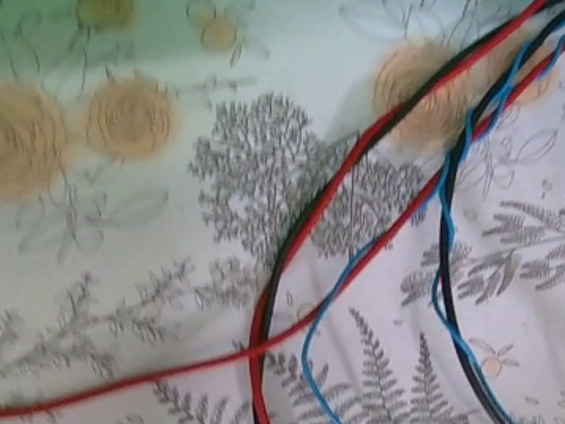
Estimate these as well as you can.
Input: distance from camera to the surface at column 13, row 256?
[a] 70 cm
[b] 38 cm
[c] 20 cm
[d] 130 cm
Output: [c]
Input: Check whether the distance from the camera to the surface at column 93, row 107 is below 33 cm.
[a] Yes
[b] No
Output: [a]
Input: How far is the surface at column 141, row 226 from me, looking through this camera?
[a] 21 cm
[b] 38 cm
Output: [a]
